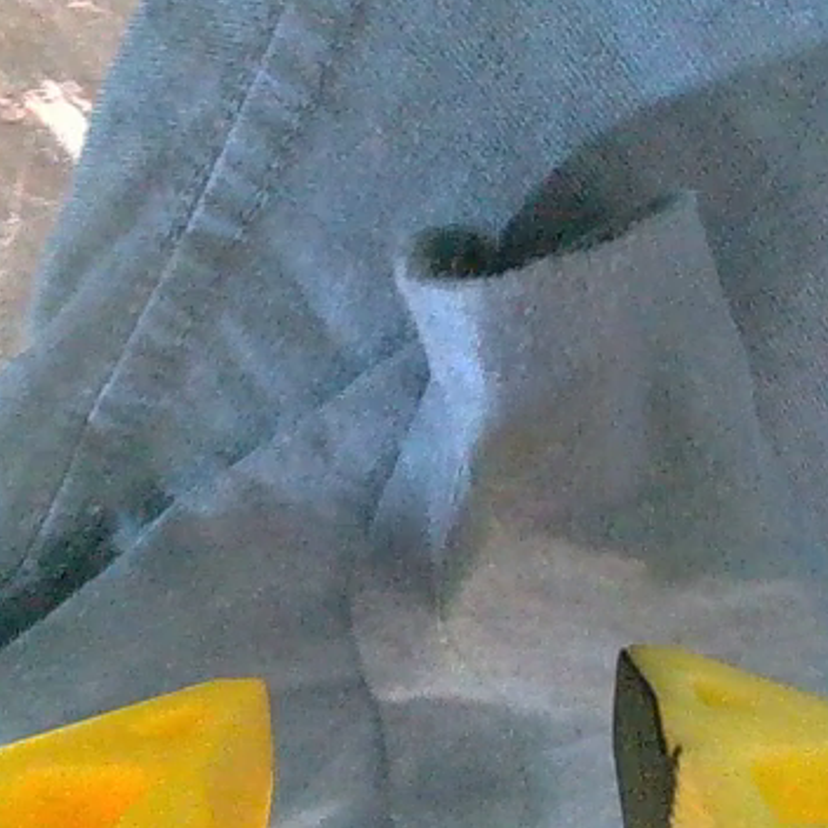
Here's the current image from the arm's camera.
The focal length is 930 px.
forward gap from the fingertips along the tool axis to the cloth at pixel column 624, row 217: 0.032 metres
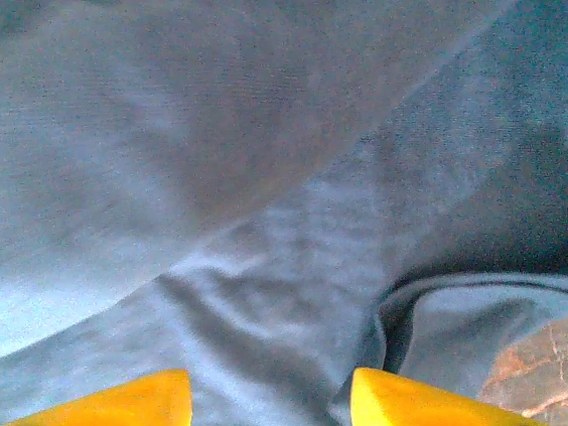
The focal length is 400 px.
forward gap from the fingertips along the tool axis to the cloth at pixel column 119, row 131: 0.057 metres
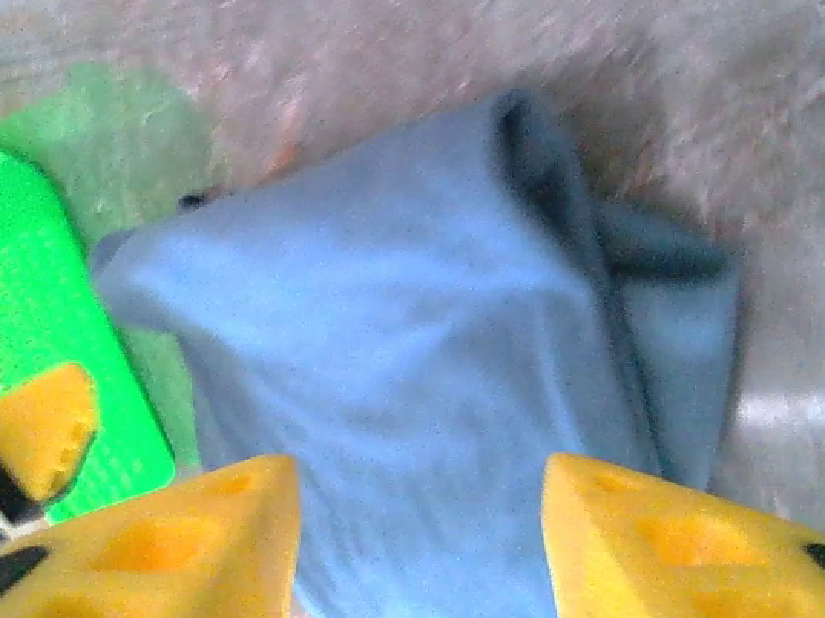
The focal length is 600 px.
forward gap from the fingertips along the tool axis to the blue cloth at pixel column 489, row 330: 0.054 metres
